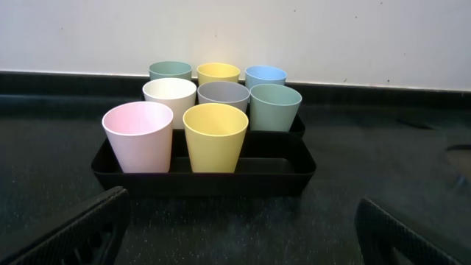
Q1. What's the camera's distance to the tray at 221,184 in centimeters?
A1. Around 27.4cm.

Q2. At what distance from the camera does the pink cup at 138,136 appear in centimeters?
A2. The pink cup at 138,136 sits about 23.5cm away.

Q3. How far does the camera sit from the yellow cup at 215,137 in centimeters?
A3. The yellow cup at 215,137 sits about 24.1cm away.

